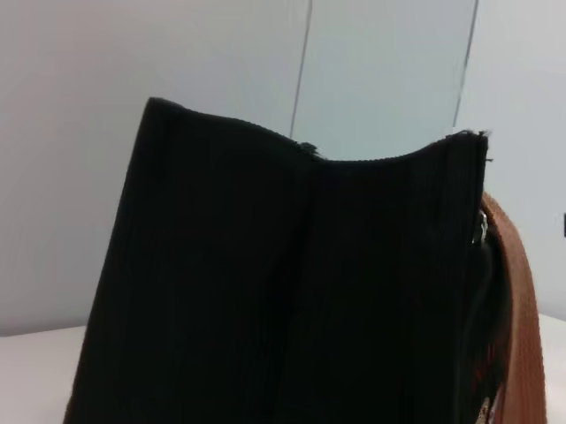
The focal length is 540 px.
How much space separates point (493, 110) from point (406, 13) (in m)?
0.237

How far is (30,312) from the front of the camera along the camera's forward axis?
479 mm

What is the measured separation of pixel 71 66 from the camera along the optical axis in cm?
46.0

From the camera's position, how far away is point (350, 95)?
722 millimetres

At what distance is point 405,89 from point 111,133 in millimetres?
486

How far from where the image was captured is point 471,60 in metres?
0.920

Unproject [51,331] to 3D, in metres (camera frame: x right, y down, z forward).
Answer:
(-0.201, 0.105, 0.484)

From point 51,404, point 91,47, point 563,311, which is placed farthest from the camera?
point 563,311

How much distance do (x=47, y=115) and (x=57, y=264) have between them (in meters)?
0.132

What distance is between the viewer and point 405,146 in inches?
33.46

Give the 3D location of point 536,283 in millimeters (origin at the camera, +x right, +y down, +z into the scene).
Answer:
(404, 107, 849)

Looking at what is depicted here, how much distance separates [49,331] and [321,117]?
40.1 cm

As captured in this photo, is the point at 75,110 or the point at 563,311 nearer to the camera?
the point at 75,110

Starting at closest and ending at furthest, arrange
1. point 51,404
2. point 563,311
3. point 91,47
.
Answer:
point 51,404 → point 91,47 → point 563,311

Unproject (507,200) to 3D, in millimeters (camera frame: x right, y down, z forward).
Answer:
(372, -23, 880)

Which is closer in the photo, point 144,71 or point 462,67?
point 144,71

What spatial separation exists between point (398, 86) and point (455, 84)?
0.177 meters

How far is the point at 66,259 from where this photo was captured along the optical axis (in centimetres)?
49.2

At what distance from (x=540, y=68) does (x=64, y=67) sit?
0.721m

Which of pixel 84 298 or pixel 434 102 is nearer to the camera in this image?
pixel 84 298

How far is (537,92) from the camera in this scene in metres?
0.855

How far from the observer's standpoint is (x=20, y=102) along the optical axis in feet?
1.440

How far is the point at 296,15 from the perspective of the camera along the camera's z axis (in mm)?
624
